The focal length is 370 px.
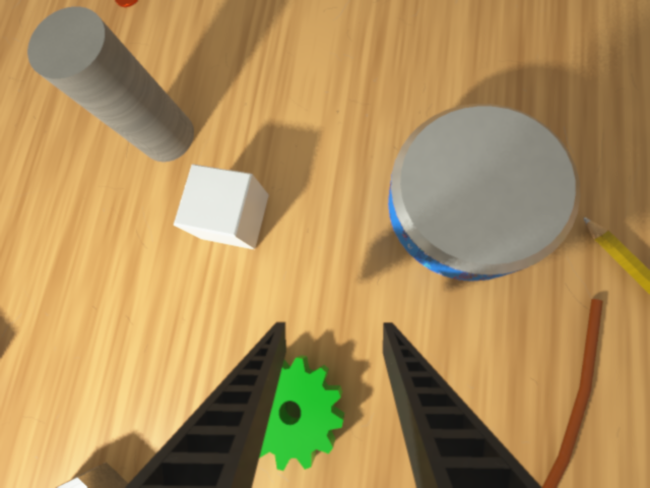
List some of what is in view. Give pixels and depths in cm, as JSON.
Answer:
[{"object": "block", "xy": [222, 206], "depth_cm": 18.2}, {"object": "cylinder", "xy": [109, 81], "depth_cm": 16.2}, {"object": "gear", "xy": [313, 420], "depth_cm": 17.5}, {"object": "can", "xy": [482, 192], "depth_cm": 16.7}]

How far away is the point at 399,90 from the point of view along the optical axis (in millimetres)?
221

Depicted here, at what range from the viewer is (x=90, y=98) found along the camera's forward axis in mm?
164

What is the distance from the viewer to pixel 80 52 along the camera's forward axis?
0.501ft

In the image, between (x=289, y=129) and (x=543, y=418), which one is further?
(x=289, y=129)

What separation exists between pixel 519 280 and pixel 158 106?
0.210 meters

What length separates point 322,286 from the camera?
7.95 inches

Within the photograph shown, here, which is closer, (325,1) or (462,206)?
(462,206)

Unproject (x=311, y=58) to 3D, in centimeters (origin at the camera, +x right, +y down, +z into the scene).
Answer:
(-0.9, -11.8, 23.3)

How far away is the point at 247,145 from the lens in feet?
0.739

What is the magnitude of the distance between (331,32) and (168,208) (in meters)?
0.153

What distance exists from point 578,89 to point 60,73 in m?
0.261

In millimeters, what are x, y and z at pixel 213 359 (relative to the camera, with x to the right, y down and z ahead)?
(-61, 63, 201)

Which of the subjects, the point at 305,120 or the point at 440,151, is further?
the point at 305,120

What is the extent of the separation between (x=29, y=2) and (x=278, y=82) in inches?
8.19

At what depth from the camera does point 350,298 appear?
0.652ft

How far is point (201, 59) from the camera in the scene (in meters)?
0.243

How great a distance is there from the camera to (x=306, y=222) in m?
0.211
